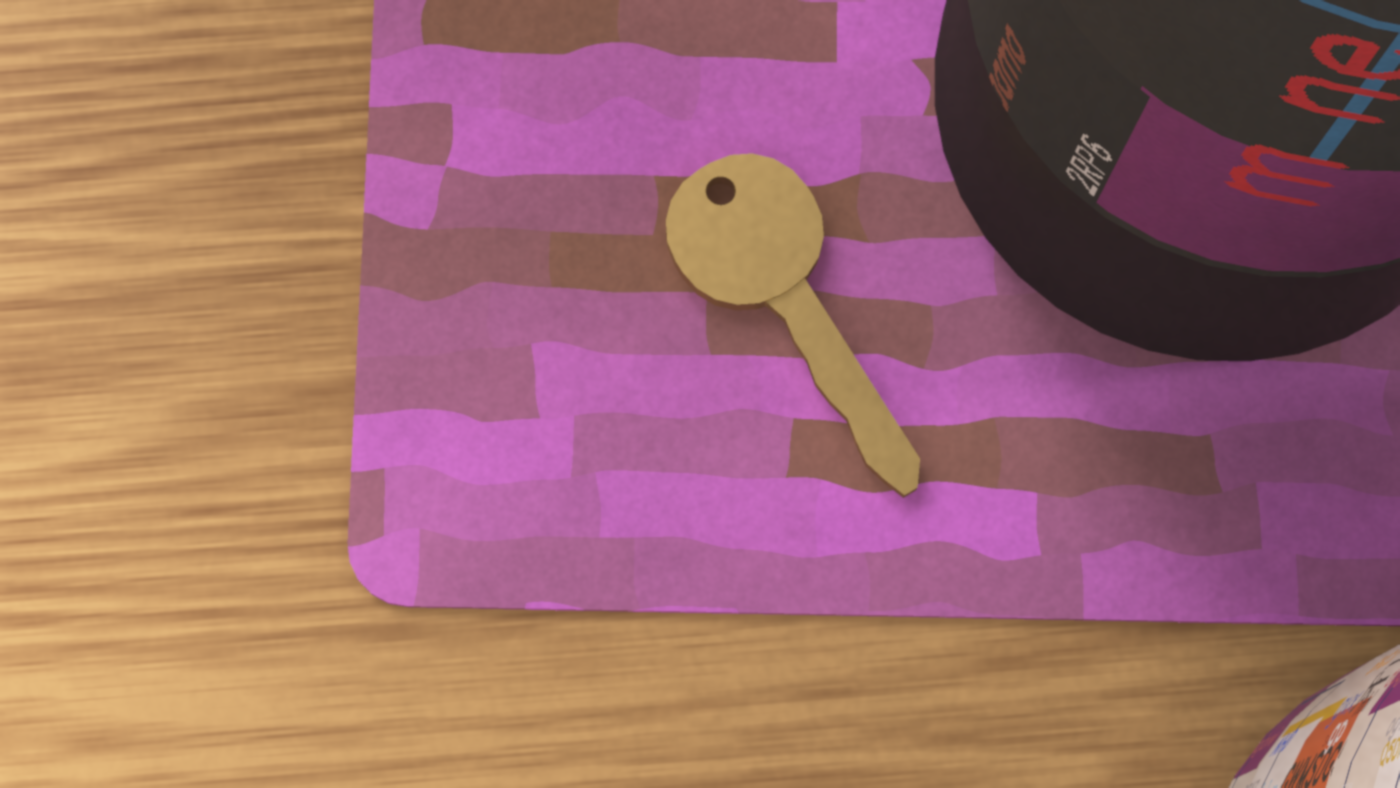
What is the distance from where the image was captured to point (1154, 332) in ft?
1.131

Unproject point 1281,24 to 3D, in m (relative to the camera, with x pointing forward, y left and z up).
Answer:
(0.248, -0.053, 0.034)

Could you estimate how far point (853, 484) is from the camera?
0.348 metres

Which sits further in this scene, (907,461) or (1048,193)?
(907,461)

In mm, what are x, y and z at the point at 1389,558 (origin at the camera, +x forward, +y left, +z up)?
(347, -89, -21)

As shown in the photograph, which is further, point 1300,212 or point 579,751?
point 579,751

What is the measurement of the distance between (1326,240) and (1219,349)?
0.160 feet

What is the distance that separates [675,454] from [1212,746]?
78 mm

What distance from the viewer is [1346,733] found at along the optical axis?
0.278m

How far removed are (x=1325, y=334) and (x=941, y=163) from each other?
0.055 m

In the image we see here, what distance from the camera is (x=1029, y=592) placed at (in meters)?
0.345

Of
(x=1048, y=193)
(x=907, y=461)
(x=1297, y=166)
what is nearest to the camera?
(x=1297, y=166)

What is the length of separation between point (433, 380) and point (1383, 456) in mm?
124

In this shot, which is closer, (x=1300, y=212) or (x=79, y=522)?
(x=1300, y=212)

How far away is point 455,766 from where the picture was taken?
0.340 meters

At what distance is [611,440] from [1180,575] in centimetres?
7.5

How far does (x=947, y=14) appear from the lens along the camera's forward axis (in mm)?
345

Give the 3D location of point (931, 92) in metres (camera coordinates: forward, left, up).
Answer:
(0.361, -0.031, 0.040)

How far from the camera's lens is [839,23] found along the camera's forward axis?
363 mm

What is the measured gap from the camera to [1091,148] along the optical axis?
11.86 inches

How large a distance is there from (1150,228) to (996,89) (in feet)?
0.082

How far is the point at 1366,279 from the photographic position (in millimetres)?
319

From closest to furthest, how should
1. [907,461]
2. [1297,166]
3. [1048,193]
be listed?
[1297,166] → [1048,193] → [907,461]
